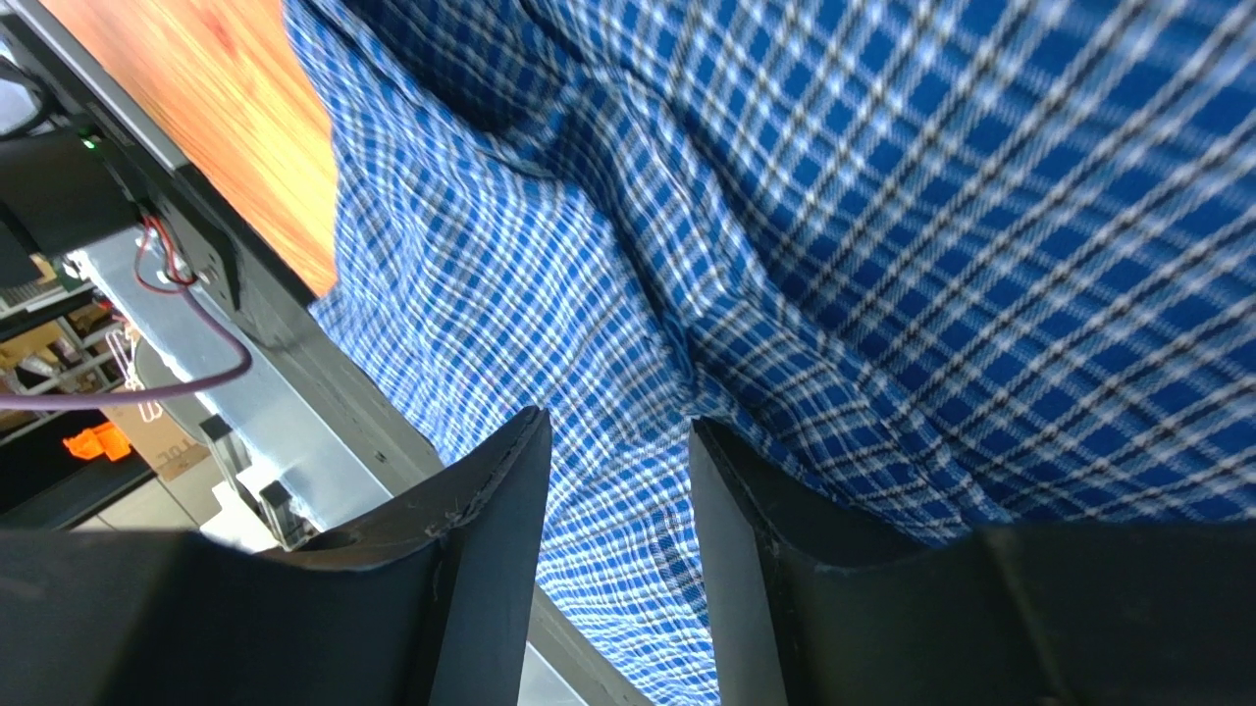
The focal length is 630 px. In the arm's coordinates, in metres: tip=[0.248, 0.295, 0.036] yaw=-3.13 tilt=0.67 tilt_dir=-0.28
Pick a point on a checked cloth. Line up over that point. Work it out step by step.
Checked cloth: pixel (852, 226)
Going straight down, the gripper lands at: (625, 415)
Gap right in the image ≈ 0.041 m
Gap up in the image ≈ 0.065 m
Image right, in the arm's axes = (cos(yaw), sin(yaw)) = (cos(-3.13), sin(-3.13)) = (-1.000, -0.012)
Image up, in the arm's axes = (-sin(yaw), cos(yaw)) = (0.012, -1.000)
Move = gap right × image right + gap up × image up = 0.041 × (-1.000, -0.012) + 0.065 × (0.012, -1.000) = (-0.040, -0.065) m
Goal = tip + move = (0.248, 0.295) + (-0.040, -0.065) = (0.208, 0.230) m
Length of the move = √((-0.040)² + (-0.065)²) = 0.076 m
Lined up before the move (within 0.02 m)? 0.076 ≥ 0.02, so no
